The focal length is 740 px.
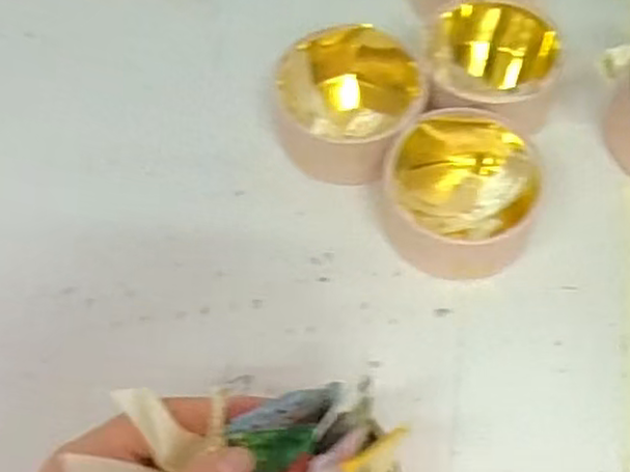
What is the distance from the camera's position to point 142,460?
27.9 cm

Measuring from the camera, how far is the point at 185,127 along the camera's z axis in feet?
1.472

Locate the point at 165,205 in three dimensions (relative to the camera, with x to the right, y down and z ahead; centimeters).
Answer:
(-8.3, -1.7, 41.9)

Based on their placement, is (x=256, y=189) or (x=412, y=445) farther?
(x=256, y=189)

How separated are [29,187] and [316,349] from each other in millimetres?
189

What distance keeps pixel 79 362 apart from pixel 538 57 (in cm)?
30.7

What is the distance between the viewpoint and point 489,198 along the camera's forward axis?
40.0cm

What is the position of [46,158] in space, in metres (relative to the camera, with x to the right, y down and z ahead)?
(-0.155, -0.045, 0.439)

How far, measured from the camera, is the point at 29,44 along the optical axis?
478 millimetres

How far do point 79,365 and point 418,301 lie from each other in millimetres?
174

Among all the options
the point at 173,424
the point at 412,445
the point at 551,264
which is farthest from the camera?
the point at 551,264

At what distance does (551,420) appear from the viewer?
0.352 m

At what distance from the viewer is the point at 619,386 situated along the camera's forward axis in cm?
36.0

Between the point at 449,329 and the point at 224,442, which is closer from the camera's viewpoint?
the point at 224,442

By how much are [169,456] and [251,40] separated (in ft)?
0.951

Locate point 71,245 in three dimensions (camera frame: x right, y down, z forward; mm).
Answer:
(-131, 5, 407)

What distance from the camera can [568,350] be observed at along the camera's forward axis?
370 mm

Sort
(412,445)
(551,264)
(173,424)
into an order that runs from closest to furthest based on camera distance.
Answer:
(173,424)
(412,445)
(551,264)

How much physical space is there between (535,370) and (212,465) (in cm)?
17.6

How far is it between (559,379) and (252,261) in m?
0.172

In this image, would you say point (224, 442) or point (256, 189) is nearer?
point (224, 442)

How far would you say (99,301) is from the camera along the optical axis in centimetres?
38.9

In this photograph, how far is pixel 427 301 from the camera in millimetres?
386
